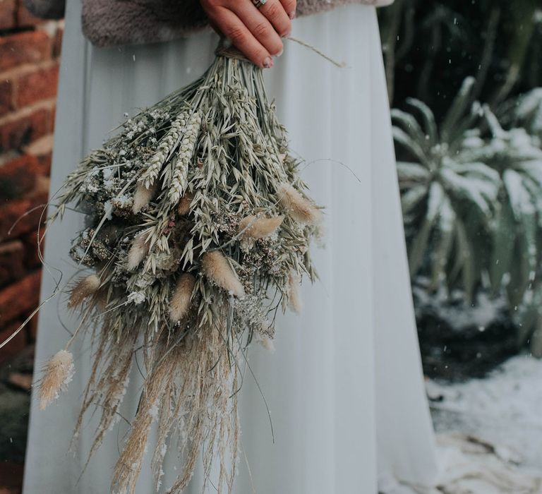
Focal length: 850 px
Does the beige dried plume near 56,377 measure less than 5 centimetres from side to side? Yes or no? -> yes
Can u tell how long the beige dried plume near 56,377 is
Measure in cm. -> 5.1 centimetres
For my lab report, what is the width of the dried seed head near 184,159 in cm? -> 1.3 centimetres
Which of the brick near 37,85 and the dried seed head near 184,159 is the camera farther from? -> the brick
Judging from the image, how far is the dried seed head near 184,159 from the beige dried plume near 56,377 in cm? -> 20.7 centimetres
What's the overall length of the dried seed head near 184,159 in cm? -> 7.8 centimetres
